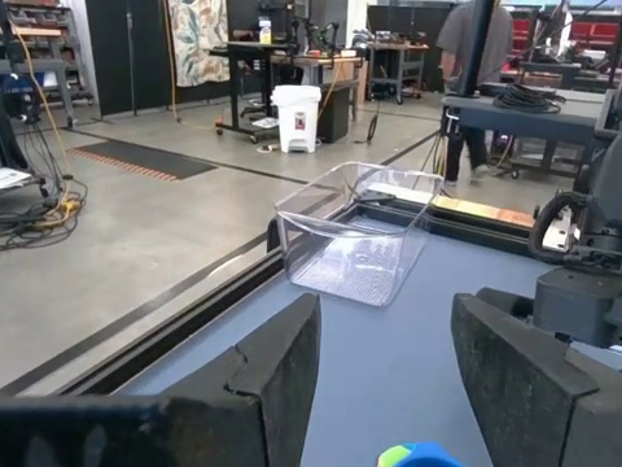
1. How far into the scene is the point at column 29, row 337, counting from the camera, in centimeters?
Roughly 174.1 centimeters from the viewpoint.
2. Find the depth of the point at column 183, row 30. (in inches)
About 212.2 inches.
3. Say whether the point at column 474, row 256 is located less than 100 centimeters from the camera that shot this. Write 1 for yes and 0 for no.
1
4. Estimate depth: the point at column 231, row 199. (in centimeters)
311.1 centimeters.
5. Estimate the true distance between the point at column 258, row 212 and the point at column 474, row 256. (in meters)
Just about 2.392 meters.
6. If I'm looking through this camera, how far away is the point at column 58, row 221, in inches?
It's 105.3 inches away.
